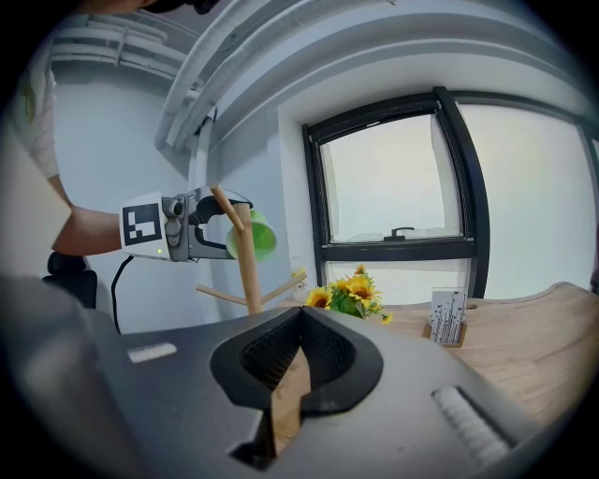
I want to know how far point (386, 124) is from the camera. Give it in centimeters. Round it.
Roughly 62 cm from the viewpoint.

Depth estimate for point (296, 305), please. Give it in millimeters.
550 mm, roughly.

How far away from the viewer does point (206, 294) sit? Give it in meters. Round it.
Roughly 0.86 m.

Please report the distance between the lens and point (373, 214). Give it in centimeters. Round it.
That's 76 cm.

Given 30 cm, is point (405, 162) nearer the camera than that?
no

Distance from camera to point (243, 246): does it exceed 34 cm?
no

